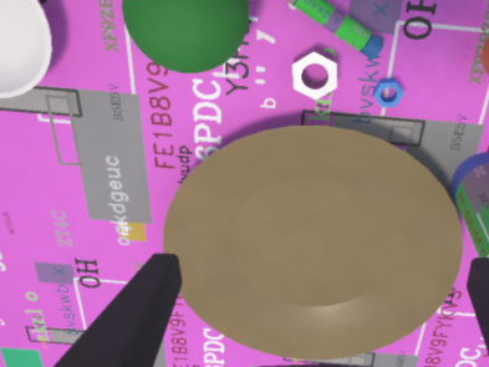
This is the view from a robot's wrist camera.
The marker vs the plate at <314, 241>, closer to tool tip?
marker
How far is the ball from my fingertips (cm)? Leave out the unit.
15.5
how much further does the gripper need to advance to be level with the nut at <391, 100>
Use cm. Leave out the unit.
19.4
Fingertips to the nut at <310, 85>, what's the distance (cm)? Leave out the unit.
19.3
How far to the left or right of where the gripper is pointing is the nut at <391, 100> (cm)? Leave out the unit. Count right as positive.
4.1
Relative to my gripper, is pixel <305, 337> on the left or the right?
left
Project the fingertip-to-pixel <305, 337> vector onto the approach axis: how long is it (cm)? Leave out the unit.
18.8
